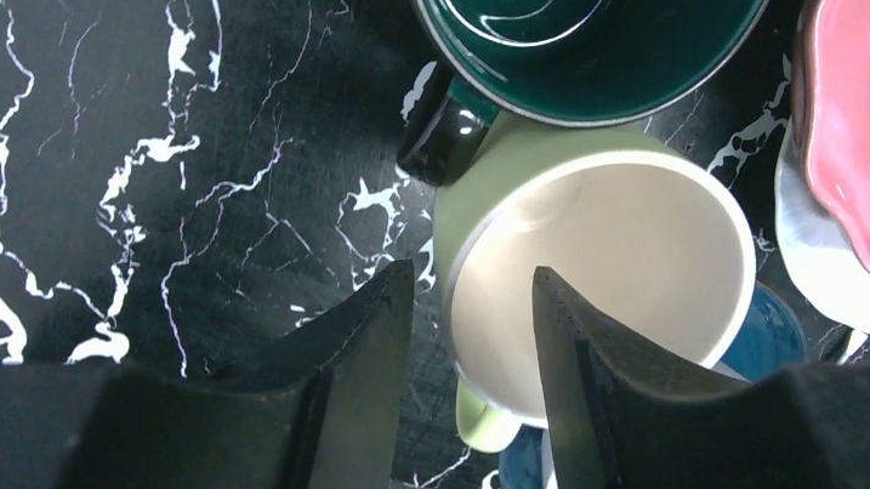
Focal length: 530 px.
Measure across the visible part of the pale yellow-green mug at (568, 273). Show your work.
Actual size ≈ 7.7 cm
Edge pixels: (439, 290), (752, 250)
Size in pixels = √((752 - 439)² + (290 - 250)²) = 316 px
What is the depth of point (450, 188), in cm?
14.8
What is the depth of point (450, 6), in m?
0.187
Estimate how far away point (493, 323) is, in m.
0.156
